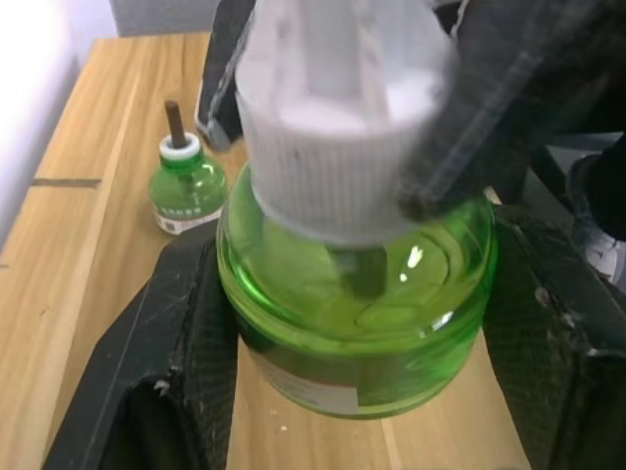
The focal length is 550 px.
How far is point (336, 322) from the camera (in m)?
0.07
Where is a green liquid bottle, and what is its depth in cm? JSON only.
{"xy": [359, 332], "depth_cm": 7.0}
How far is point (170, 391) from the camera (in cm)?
6.0
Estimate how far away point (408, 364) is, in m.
0.07
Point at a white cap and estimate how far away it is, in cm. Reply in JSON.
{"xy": [339, 76], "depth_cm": 5.5}
